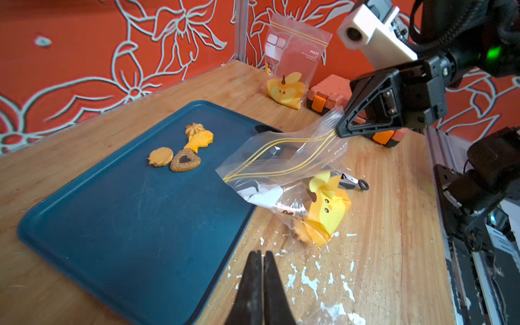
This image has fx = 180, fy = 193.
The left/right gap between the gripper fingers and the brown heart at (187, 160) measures fourteen centimetres to the left.
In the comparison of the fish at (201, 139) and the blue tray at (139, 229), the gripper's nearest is the blue tray.
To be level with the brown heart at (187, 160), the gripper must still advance twenty-three centimetres.
